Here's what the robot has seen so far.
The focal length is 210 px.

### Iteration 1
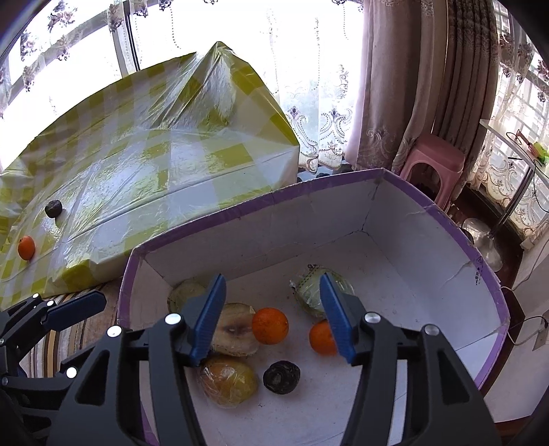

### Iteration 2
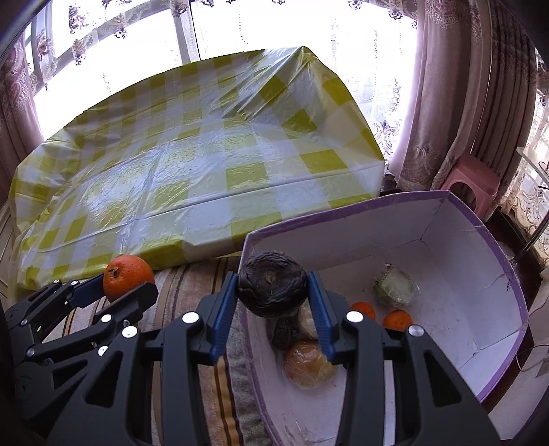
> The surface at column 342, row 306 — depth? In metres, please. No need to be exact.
0.09 meters
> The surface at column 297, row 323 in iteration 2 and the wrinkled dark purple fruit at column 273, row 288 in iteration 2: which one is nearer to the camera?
the wrinkled dark purple fruit at column 273, row 288 in iteration 2
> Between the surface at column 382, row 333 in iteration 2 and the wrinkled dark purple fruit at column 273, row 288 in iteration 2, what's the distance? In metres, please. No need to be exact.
0.06 meters
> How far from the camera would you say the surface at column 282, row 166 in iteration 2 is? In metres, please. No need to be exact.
0.29 meters
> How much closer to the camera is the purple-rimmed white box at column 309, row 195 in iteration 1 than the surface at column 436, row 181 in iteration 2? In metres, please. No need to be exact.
0.63 meters
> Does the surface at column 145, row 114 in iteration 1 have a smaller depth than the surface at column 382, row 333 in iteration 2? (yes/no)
no
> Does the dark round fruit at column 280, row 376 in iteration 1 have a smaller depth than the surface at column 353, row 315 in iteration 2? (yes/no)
no
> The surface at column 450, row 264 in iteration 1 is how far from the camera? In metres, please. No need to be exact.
0.17 meters
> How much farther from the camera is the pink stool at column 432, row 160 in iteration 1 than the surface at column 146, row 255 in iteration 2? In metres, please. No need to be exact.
0.51 meters
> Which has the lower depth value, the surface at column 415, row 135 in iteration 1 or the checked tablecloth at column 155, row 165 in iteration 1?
the checked tablecloth at column 155, row 165 in iteration 1
